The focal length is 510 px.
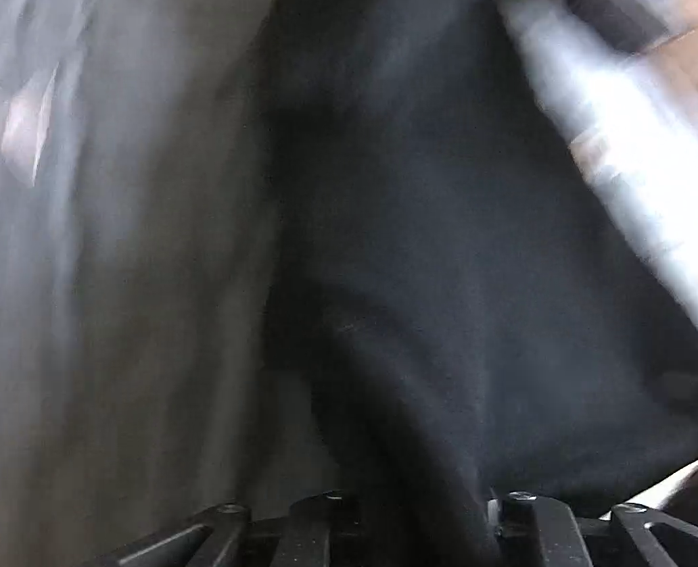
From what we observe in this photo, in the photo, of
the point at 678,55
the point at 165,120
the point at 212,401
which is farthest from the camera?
the point at 678,55

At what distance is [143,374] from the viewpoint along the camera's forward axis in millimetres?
173

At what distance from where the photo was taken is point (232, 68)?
0.876 ft

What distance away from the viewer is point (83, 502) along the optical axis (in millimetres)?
142

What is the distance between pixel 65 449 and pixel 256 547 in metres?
0.102

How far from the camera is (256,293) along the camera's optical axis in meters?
0.209

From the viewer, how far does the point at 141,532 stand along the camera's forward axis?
0.146 meters

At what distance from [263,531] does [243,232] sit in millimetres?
152

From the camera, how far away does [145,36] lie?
0.251 m

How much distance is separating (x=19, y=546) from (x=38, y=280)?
3.79 inches

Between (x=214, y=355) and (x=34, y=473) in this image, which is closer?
(x=34, y=473)

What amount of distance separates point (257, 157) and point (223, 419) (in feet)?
0.422

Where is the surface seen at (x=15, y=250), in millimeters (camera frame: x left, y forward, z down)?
(134, 169, -18)

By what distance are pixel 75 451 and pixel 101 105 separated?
0.530ft

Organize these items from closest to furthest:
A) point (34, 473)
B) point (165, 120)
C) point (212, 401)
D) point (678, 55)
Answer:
point (34, 473), point (212, 401), point (165, 120), point (678, 55)

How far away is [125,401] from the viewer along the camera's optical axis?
0.544 feet

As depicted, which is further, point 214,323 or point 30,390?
point 214,323

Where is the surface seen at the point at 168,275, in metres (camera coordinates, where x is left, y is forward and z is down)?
(0.073, 0.196, -0.005)

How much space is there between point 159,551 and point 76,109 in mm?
212

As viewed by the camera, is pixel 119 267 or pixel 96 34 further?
pixel 96 34

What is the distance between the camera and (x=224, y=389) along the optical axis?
18.4 centimetres

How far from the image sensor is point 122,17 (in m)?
0.251

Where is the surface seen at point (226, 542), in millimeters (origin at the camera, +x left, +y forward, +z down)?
(23, 79, 44)
